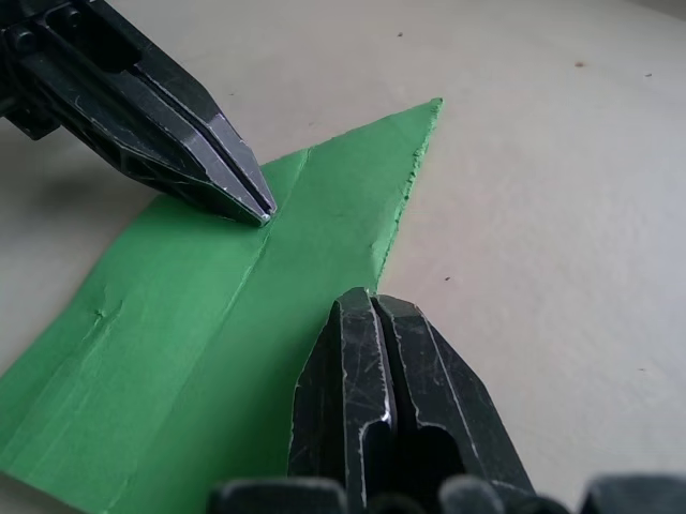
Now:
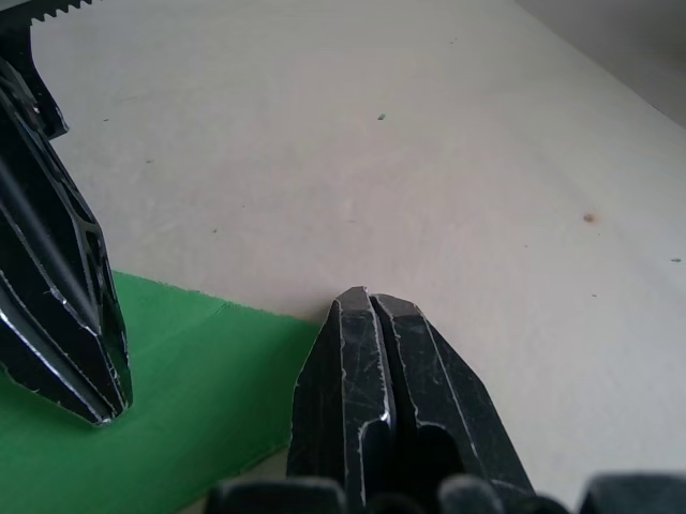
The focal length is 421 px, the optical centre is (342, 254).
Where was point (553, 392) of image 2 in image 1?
[606, 172]
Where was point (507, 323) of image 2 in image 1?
[557, 142]
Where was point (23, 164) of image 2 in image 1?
moved
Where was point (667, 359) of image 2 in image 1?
[673, 139]
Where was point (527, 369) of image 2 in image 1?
[583, 164]
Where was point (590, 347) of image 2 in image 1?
[619, 143]
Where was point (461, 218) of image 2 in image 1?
[495, 91]
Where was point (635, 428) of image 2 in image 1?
[667, 179]
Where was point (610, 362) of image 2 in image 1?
[636, 149]
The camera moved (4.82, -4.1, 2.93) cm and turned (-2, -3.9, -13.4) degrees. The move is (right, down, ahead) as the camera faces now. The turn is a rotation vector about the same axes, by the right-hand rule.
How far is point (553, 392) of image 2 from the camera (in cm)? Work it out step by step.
Same point in image 1: (606, 172)
Lens distortion: small
With the camera's turn undone = (606, 172) rotated by (2, 3.9, 13.4) degrees = (664, 223)
Disparity in y = 223 − 392 = -169 px
Pixels from centre = 223 − 254 = -31 px
Depth = (focal length × move down − pixels from centre × move ahead) / disparity = (421 × (-4.1) − (-31) × 2.93) / (-169) = (-1726.1 − (-90.83)) / (-169) = -1635.27 / (-169) = 9.7 cm
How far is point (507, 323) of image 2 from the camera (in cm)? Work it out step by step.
Same point in image 1: (557, 142)
Lens distortion: small
With the camera's turn undone = (557, 142) rotated by (2, 3.9, 13.4) degrees = (619, 181)
Disparity in y = 181 − 323 = -142 px
Pixels from centre = 181 − 254 = -73 px
Depth = (focal length × move down − pixels from centre × move ahead) / disparity = (421 × (-4.1) − (-73) × 2.93) / (-142) = (-1726.1 − (-213.89)) / (-142) = -1512.21 / (-142) = 10.6 cm
